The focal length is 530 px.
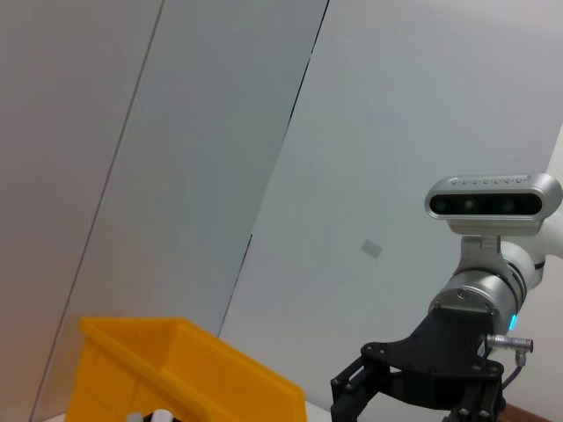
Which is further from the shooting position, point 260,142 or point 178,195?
point 260,142

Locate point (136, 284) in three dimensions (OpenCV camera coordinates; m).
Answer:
(-0.164, 0.083, 0.634)

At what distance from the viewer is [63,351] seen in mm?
547

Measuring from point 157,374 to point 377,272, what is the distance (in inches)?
19.36

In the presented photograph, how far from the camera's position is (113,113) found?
1.655ft

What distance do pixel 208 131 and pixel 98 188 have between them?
0.645 ft

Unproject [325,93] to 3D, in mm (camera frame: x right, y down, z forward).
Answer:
(83, -204, 908)

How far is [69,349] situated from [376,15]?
0.685m

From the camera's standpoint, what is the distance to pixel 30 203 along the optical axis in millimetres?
446

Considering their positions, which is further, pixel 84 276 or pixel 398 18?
pixel 398 18

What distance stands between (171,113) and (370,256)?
42.6 cm

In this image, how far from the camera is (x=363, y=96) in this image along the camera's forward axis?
88.6 centimetres

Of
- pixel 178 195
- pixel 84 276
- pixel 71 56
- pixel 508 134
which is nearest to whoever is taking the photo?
pixel 71 56

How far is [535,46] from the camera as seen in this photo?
31.64 inches

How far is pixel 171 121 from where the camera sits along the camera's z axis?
1.950 ft

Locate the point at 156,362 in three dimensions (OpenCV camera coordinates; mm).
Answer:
(-132, 164, 594)

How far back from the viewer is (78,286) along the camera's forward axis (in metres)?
0.536

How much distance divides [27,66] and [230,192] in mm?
413

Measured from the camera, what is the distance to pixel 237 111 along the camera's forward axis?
731 millimetres

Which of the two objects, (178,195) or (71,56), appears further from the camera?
(178,195)

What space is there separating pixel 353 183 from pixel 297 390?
0.425 m

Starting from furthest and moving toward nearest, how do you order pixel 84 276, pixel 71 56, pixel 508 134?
pixel 508 134 → pixel 84 276 → pixel 71 56

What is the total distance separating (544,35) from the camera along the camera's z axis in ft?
2.625
